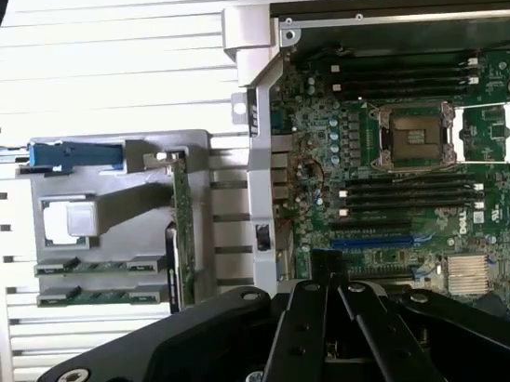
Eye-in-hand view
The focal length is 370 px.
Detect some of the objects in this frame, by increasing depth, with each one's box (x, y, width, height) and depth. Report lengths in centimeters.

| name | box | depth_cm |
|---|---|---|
| blue plastic connector | [29, 141, 95, 31] | 30.7 |
| green expansion card | [170, 154, 25, 153] | 37.2 |
| blue plastic connector | [330, 235, 84, 14] | 41.2 |

